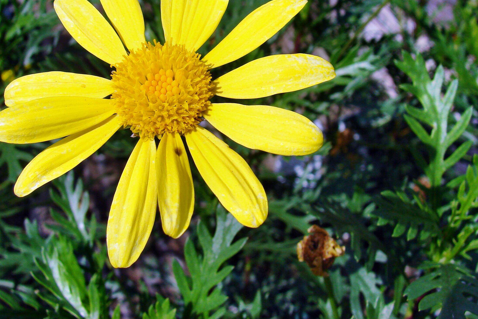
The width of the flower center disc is 0.02 m.
